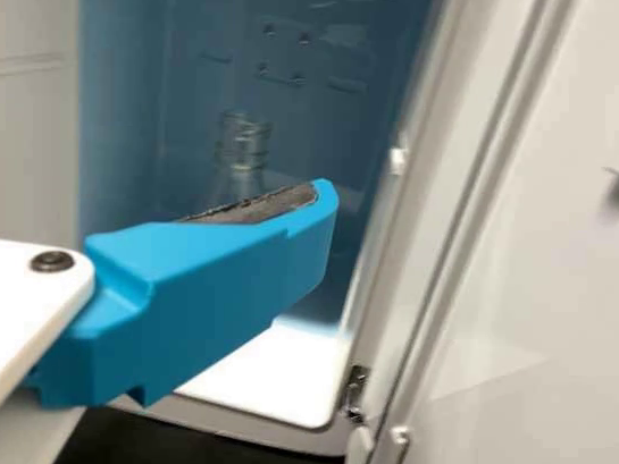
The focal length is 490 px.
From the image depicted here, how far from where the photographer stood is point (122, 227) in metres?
0.418

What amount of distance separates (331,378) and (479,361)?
151 millimetres

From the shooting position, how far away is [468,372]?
0.183 m

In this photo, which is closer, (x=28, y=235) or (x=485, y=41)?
(x=485, y=41)

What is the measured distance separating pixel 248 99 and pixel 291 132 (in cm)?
4.6

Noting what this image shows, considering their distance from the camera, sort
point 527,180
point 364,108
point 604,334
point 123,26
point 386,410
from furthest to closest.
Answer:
point 364,108
point 123,26
point 386,410
point 527,180
point 604,334

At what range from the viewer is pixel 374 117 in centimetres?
41.5

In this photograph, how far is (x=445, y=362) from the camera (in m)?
0.197

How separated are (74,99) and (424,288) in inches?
9.73

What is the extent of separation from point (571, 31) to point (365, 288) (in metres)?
0.144

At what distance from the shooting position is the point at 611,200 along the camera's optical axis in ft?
0.428

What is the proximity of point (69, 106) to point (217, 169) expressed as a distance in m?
0.157

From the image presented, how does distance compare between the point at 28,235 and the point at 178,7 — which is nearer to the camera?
the point at 28,235

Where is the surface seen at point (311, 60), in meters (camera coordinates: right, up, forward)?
(0.002, 0.140, 0.406)

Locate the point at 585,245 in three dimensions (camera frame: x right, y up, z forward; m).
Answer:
(0.076, -0.004, 0.137)

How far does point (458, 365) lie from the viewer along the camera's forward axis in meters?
0.190

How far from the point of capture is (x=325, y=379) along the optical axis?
31.9 centimetres

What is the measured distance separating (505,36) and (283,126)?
0.271 metres

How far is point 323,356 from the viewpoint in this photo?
33.9 centimetres

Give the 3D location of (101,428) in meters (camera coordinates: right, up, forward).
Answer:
(-0.121, -0.115, 0.292)

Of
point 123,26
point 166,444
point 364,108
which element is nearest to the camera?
point 166,444

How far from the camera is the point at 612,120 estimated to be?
13.2 cm

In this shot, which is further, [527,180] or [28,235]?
[28,235]
